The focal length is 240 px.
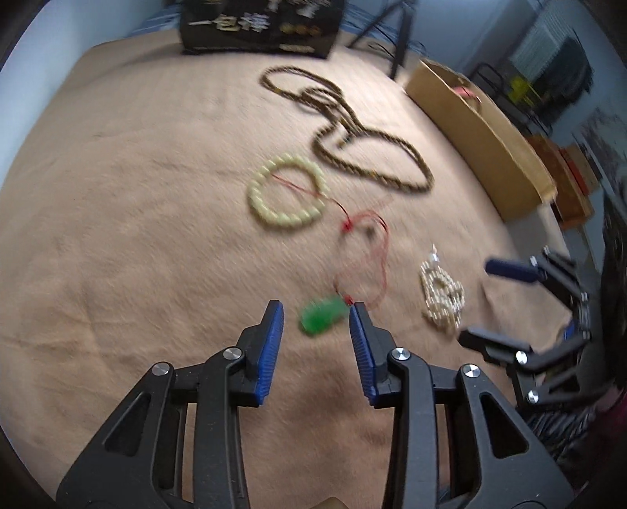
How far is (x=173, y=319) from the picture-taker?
0.118 m

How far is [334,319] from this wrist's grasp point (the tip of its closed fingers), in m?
0.020

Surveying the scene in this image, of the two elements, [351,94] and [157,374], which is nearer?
[157,374]

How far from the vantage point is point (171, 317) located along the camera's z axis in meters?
0.118

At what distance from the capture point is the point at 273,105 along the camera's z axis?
20.7 centimetres

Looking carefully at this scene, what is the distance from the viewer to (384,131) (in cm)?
23.1

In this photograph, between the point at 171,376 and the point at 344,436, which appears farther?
the point at 344,436

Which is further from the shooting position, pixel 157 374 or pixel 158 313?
pixel 158 313

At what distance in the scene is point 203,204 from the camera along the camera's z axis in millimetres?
149

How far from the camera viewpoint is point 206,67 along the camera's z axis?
0.722 feet

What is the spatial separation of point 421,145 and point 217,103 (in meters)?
0.226

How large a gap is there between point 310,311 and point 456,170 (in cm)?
23.8

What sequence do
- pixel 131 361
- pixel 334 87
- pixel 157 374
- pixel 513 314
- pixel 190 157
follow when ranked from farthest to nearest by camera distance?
pixel 334 87 → pixel 513 314 → pixel 190 157 → pixel 131 361 → pixel 157 374

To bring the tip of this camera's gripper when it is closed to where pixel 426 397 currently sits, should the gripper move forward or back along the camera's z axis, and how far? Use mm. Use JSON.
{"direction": "back", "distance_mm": 76}

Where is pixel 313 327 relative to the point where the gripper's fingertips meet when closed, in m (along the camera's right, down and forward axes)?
(0.000, 0.013, 0.008)

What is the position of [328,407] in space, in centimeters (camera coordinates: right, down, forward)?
(0.9, 9.5, 12.0)

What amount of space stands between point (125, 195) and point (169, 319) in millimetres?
99

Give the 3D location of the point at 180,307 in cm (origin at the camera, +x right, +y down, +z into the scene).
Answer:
(-7.8, 3.5, 12.2)

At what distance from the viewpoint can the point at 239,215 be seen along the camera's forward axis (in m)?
0.153

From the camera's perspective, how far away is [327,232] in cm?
16.4

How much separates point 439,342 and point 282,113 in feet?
0.786

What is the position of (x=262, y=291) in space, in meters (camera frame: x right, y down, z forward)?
(-0.031, 0.026, 0.139)

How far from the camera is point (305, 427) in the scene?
112 millimetres

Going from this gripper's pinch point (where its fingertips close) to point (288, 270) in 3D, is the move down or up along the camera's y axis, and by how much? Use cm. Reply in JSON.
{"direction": "up", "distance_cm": 2.0}

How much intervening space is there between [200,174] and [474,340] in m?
0.222

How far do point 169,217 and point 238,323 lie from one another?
3.29 inches

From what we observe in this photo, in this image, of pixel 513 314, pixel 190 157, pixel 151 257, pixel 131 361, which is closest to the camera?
pixel 131 361
